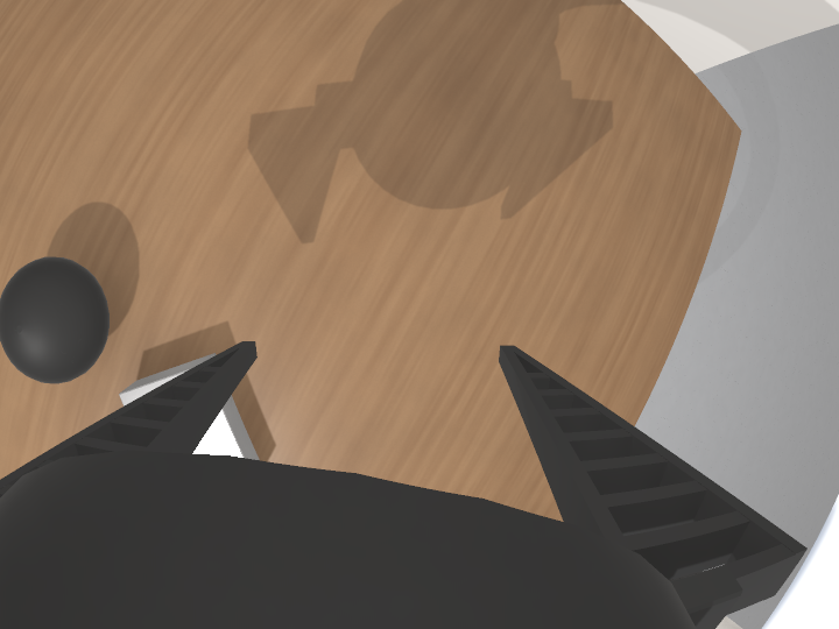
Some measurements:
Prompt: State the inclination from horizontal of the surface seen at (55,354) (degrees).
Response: 38°.

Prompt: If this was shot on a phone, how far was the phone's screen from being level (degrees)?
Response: 17°.

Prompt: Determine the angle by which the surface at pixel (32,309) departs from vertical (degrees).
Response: 69°.

